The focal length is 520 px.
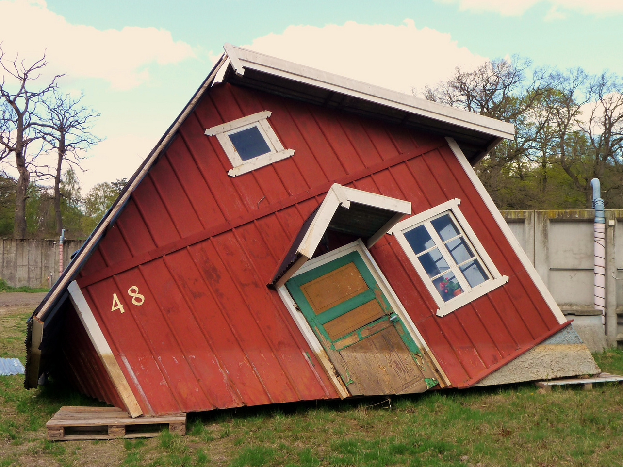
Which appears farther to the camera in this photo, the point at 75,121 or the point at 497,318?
the point at 75,121

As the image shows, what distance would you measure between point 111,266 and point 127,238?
1.34 feet

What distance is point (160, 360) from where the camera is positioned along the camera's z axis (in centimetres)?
646

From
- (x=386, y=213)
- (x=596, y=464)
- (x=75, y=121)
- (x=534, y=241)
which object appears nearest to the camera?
(x=596, y=464)

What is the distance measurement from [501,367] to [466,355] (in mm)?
517

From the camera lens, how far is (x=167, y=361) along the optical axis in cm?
646

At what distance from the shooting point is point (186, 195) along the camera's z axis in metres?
6.98

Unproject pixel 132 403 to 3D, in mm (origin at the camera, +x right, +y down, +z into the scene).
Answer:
(-2127, 2028, 6191)

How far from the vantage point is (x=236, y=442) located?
5.61 m

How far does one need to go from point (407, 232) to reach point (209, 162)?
2.95m

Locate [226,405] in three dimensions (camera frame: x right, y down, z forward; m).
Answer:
(-1.04, 2.10, 6.31)

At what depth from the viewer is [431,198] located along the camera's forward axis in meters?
7.49

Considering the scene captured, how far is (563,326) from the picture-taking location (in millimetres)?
7258

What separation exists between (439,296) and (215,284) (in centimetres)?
306

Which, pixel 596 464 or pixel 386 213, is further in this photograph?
pixel 386 213

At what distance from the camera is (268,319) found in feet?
21.9

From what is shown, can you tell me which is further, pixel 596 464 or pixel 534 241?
pixel 534 241

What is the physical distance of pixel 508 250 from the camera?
7.48m

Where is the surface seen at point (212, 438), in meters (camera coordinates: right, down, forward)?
(-1.10, 2.30, 5.79)

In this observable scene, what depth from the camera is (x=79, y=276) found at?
6522 millimetres

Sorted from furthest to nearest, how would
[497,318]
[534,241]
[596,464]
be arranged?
[534,241] → [497,318] → [596,464]

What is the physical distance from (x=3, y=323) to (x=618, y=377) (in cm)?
1357

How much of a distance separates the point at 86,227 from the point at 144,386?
48977 millimetres
